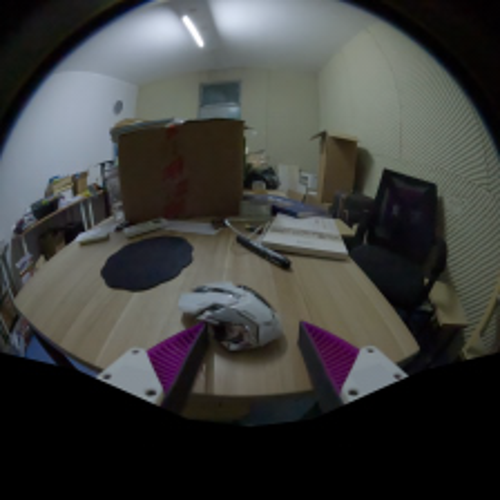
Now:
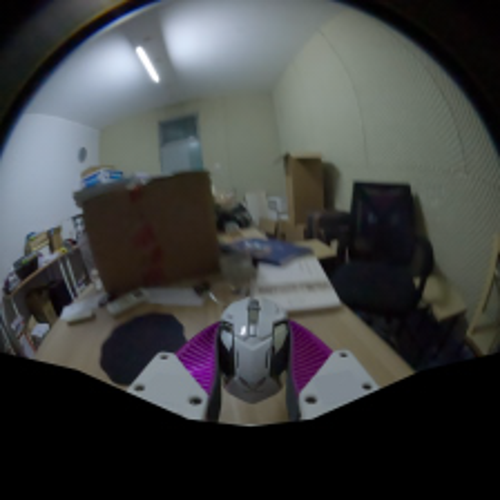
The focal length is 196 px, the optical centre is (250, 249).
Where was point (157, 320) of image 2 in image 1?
[169, 241]
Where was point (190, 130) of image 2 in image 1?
[232, 95]
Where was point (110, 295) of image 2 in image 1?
[129, 222]
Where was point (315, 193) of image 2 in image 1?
[346, 174]
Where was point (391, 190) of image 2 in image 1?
[418, 186]
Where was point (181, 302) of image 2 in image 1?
[196, 231]
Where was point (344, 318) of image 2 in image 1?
[350, 268]
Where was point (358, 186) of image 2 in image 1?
[387, 173]
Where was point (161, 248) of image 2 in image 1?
[187, 183]
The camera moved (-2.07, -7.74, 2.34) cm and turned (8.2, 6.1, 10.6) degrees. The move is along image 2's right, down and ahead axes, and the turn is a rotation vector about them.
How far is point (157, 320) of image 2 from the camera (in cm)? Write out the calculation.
Same point in image 1: (169, 241)
Lens distortion: too large to triangulate
Depth by eye ≈ 38.1 cm
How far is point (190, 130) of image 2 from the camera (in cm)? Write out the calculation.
Same point in image 1: (232, 95)
Lens distortion: too large to triangulate
Depth by eye ≈ 321.9 cm
